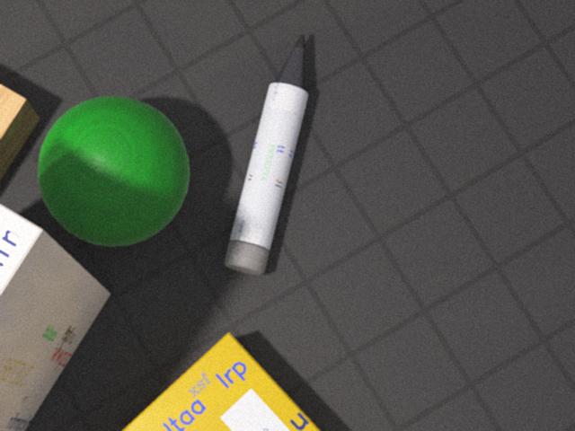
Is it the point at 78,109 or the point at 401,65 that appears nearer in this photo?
the point at 78,109

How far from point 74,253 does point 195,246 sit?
0.056 m

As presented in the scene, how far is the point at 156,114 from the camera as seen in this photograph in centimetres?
54.1

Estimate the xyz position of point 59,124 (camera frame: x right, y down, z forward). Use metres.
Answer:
(-0.098, -0.039, 0.535)

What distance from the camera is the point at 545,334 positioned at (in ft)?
1.872

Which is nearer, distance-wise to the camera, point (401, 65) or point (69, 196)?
point (69, 196)

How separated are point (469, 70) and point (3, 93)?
8.60 inches

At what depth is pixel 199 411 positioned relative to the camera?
0.537m

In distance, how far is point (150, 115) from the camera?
1.759 feet

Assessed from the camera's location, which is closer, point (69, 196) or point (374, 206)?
point (69, 196)

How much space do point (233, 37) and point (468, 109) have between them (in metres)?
0.118

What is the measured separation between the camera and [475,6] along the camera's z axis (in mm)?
602

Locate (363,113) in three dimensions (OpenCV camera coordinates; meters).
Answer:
(0.036, -0.048, 0.591)

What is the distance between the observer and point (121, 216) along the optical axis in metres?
0.526

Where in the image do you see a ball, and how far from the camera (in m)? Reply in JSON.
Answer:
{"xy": [113, 171], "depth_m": 0.518}

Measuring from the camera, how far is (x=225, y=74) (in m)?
0.595

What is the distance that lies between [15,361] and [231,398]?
4.04 inches

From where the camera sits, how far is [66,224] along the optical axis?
53.8 cm
